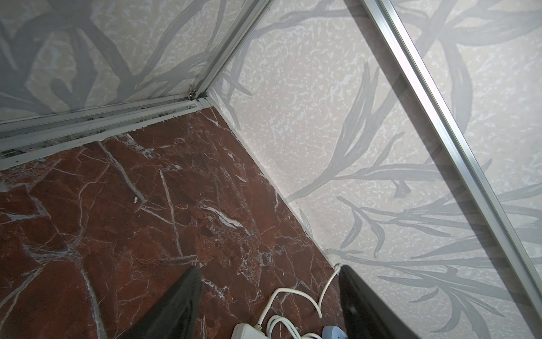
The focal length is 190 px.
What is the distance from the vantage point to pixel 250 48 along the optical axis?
45.5 centimetres

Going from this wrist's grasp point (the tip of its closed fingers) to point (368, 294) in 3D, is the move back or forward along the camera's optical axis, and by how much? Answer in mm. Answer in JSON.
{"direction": "back", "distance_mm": 21}

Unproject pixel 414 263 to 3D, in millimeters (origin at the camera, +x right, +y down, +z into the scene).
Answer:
(397, 242, 522)

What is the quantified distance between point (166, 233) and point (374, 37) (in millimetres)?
493

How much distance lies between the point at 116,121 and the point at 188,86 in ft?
0.755

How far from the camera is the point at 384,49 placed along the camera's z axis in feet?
1.205

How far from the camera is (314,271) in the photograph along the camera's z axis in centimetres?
51.5

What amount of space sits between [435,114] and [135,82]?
1.868 ft

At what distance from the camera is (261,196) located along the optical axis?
48.8 centimetres

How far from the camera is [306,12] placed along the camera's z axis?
38.8 centimetres

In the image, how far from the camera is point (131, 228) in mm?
265

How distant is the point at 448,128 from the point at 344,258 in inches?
16.86

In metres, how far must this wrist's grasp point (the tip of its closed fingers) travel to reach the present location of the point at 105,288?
0.245

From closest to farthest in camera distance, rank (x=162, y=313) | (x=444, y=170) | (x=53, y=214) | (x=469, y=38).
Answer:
(x=162, y=313)
(x=53, y=214)
(x=469, y=38)
(x=444, y=170)

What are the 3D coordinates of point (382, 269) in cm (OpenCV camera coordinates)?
(33.6, 28.0, 56.6)

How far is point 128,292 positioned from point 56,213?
119 millimetres

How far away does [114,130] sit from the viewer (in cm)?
30.6

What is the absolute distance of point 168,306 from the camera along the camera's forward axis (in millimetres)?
68

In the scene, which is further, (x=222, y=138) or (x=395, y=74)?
(x=222, y=138)

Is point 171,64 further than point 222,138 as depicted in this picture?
No

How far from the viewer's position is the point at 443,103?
33.2 centimetres

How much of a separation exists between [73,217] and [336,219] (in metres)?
0.550

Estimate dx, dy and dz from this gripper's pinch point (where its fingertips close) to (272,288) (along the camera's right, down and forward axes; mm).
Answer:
(5, 180, 297)

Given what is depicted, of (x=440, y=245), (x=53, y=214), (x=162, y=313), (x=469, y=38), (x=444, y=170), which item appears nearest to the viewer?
(x=162, y=313)

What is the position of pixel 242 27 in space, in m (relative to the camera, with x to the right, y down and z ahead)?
(-0.062, -0.290, 0.419)

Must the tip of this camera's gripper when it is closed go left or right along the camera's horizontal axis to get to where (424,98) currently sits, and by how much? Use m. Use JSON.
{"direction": "right", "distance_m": 0.279}

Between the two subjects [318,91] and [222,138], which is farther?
[222,138]
